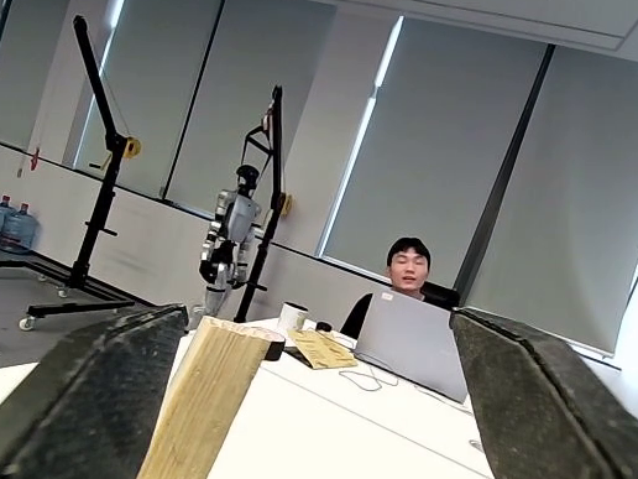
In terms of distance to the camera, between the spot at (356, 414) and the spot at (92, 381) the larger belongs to the spot at (356, 414).
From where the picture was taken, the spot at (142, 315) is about 81 millimetres away.
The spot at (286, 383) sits 717 millimetres from the camera.
